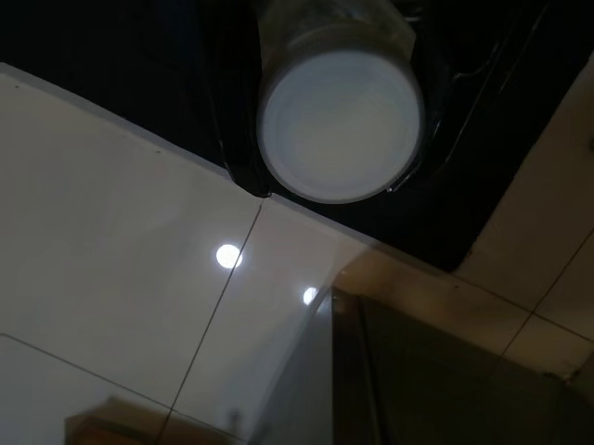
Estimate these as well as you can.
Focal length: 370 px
* **depth at the point at (369, 260):** 819 mm
* **the point at (183, 151) depth (from camera):** 771 mm
* **farther of the point at (131, 151) and the point at (99, 373):** the point at (99, 373)
* **the point at (242, 288) z distance from camera:** 852 mm
* **the point at (540, 148) depth:** 734 mm
* **camera depth of the point at (565, 277):** 805 mm
